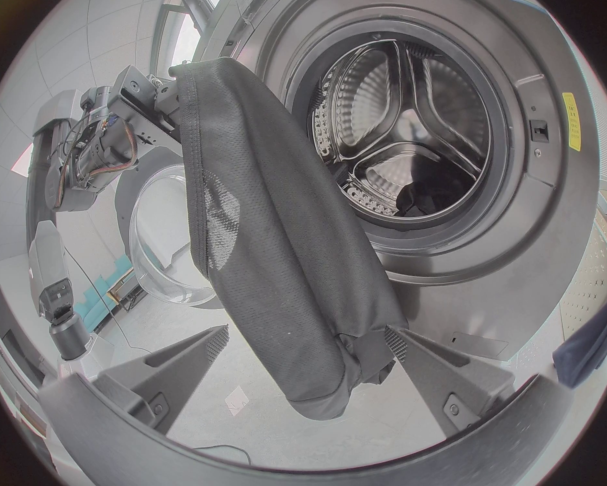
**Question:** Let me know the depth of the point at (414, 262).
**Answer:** About 0.251 m.

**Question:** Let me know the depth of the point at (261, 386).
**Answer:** About 0.416 m.

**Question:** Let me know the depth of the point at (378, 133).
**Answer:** About 0.392 m.

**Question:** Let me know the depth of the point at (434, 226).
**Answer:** About 0.231 m.

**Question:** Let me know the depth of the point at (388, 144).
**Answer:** About 0.395 m.

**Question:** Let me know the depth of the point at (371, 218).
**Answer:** About 0.326 m.

